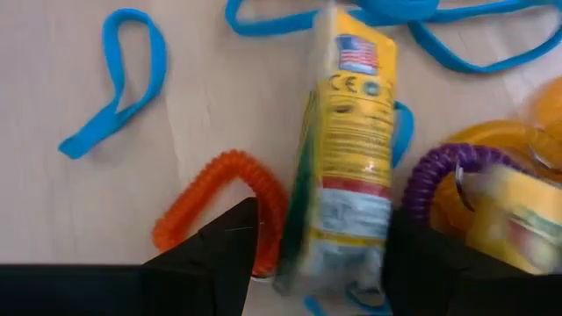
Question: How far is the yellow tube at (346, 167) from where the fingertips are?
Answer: ~36 mm

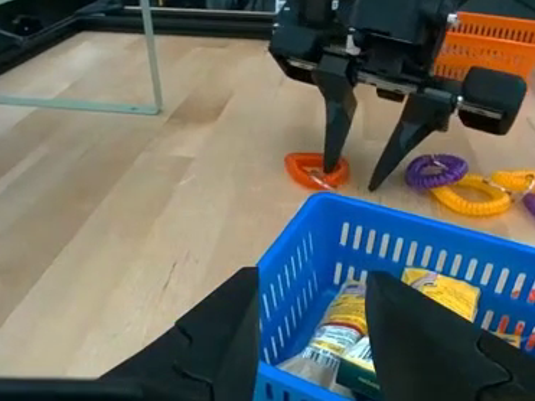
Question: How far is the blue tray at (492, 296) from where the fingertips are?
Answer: ~167 mm

